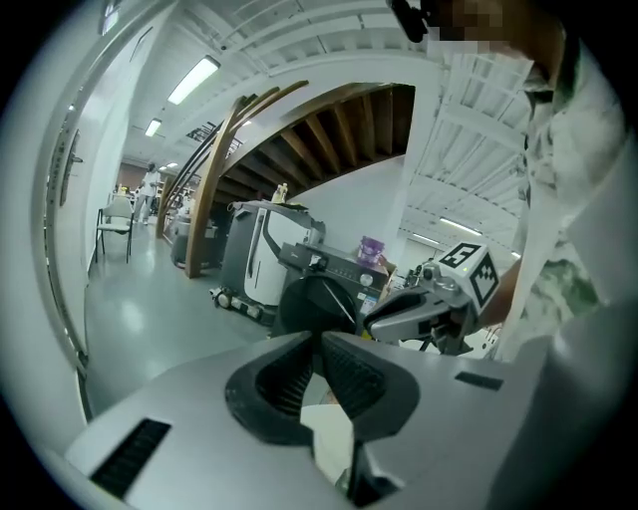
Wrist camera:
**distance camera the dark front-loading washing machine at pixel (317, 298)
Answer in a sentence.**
The dark front-loading washing machine at pixel (317, 298) appears at a camera distance of 0.881 metres.

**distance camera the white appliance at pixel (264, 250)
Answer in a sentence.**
The white appliance at pixel (264, 250) appears at a camera distance of 1.186 metres.

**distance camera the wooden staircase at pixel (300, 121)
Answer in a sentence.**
The wooden staircase at pixel (300, 121) appears at a camera distance of 1.121 metres.

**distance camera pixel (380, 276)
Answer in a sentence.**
Pixel (380, 276) appears at a camera distance of 0.784 metres.

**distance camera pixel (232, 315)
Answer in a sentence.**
Pixel (232, 315) appears at a camera distance of 1.280 metres.

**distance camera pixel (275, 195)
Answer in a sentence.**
Pixel (275, 195) appears at a camera distance of 1.395 metres.

